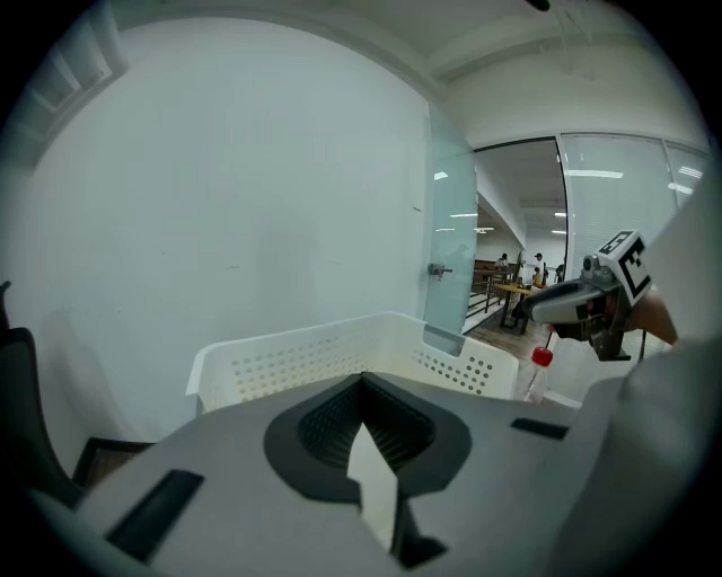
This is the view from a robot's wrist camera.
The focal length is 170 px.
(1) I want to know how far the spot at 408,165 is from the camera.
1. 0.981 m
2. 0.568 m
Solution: 1.
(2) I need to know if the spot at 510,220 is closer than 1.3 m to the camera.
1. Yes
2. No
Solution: 2.
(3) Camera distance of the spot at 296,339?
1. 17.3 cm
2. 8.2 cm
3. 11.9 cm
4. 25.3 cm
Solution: 4.
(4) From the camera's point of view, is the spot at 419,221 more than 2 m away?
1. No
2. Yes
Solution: 1.
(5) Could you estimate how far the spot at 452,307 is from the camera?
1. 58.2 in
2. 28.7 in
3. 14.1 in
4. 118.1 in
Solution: 1.
